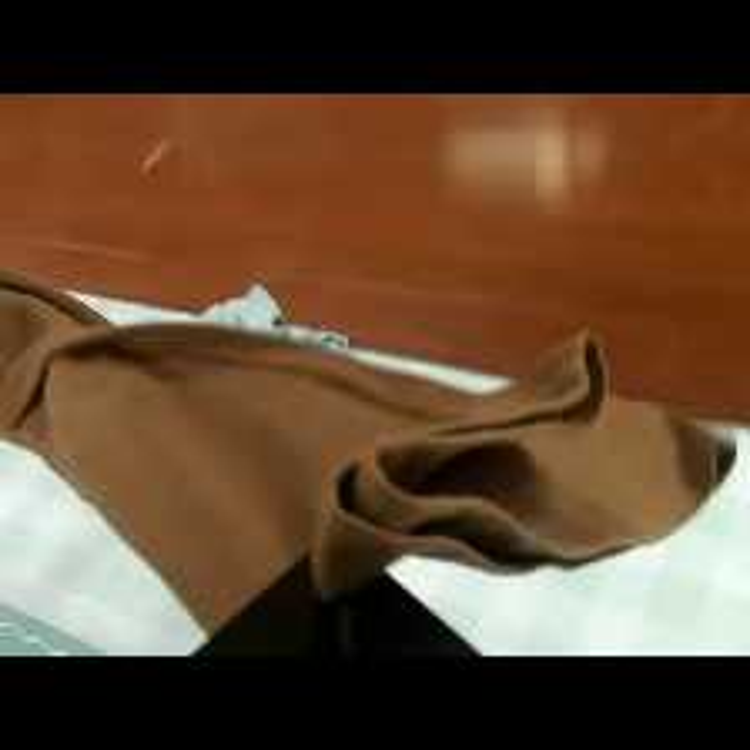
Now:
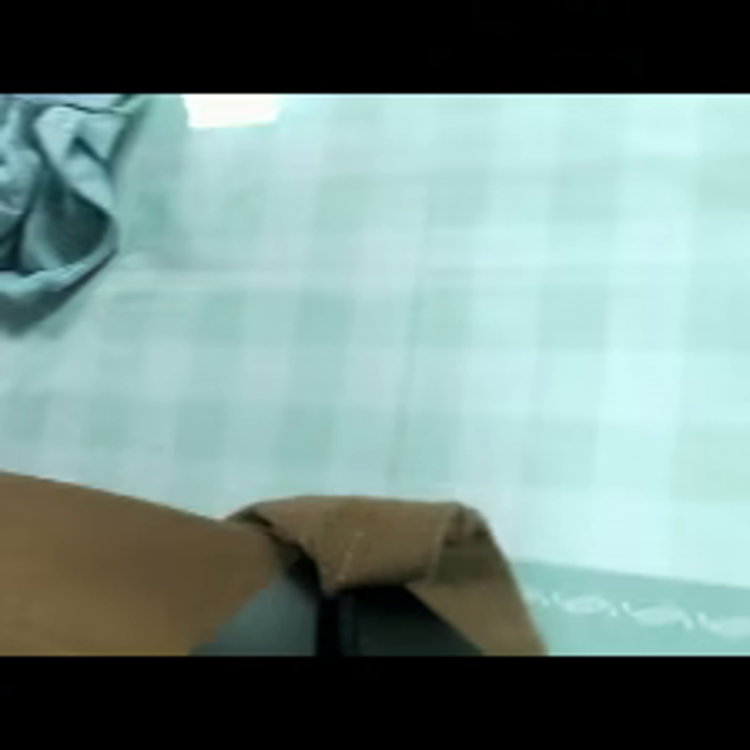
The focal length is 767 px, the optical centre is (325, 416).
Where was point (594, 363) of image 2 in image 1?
out of view
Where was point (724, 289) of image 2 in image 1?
out of view
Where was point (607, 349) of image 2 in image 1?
out of view
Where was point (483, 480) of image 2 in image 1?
out of view
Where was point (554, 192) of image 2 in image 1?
[678, 583]
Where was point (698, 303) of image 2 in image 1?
out of view
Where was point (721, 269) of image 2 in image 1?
out of view
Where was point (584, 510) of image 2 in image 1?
out of view
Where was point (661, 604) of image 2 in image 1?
out of view
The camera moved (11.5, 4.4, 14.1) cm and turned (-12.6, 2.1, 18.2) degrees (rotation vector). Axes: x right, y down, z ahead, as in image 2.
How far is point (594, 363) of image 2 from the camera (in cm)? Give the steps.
Match in image 1: out of view, so can't triangulate
Depth ≈ 41.6 cm
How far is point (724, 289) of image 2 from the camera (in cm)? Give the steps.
Match in image 1: out of view, so can't triangulate
Depth ≈ 40.0 cm
